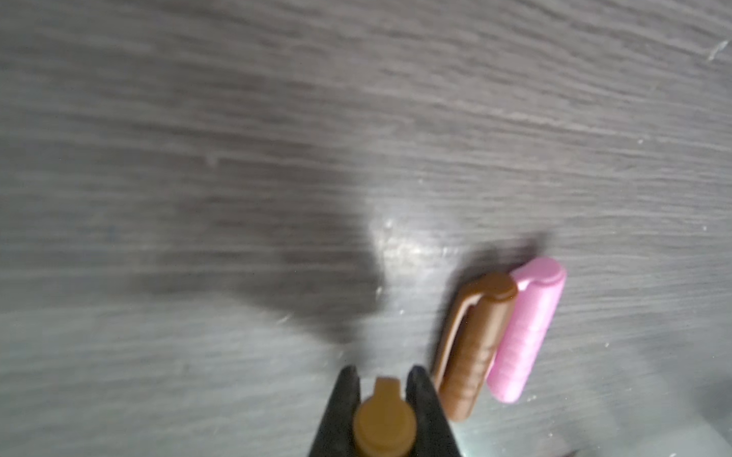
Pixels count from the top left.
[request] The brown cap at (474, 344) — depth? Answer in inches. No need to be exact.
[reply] 4
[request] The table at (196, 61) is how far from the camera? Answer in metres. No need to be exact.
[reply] 0.06
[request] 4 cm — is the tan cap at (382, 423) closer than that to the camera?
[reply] nope
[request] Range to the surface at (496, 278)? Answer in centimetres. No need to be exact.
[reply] 10
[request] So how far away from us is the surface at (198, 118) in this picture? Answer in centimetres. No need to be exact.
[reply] 6
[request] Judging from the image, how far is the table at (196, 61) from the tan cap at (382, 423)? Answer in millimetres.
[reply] 74
